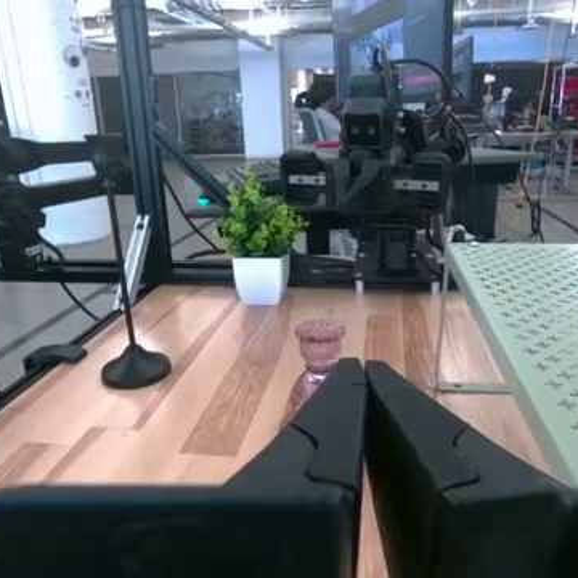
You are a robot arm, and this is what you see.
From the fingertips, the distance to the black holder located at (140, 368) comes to 43.8 cm.
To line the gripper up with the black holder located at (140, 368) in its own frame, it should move 17.9 cm left and 19.0 cm down.
